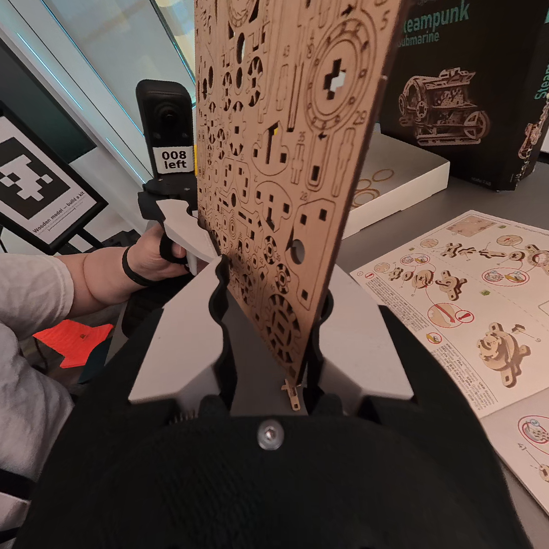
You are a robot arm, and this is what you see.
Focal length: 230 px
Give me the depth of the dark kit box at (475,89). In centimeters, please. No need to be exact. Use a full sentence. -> The camera sees the dark kit box at (475,89) at a depth of 21 cm.
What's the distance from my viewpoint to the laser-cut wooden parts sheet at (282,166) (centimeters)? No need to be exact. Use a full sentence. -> The distance from the camera to the laser-cut wooden parts sheet at (282,166) is 9 cm.
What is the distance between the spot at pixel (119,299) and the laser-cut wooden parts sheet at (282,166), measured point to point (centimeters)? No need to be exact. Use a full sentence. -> Measured in 3D, the distance from the spot at pixel (119,299) to the laser-cut wooden parts sheet at (282,166) is 42 cm.
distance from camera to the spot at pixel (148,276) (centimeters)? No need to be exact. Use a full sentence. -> The distance between the camera and the spot at pixel (148,276) comes out to 31 cm.
